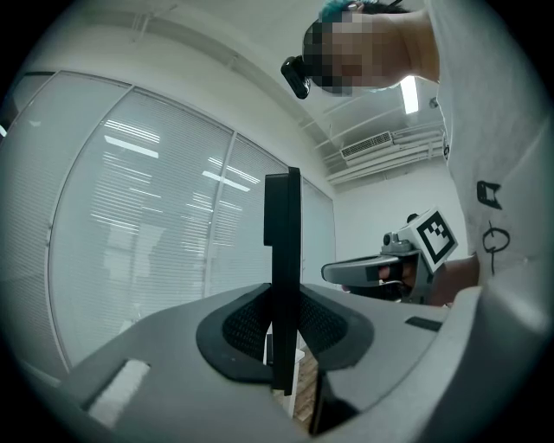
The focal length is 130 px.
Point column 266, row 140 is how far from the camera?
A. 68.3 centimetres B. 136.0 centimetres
B. 136.0 centimetres

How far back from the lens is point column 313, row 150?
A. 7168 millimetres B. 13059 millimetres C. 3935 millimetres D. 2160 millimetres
D. 2160 millimetres

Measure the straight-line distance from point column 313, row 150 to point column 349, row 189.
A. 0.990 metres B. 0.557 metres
A. 0.990 metres

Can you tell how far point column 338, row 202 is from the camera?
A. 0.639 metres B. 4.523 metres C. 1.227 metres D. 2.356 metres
D. 2.356 metres

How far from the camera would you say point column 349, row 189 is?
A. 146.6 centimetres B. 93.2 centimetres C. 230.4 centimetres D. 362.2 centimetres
C. 230.4 centimetres

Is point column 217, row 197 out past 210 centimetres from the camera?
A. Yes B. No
B. No

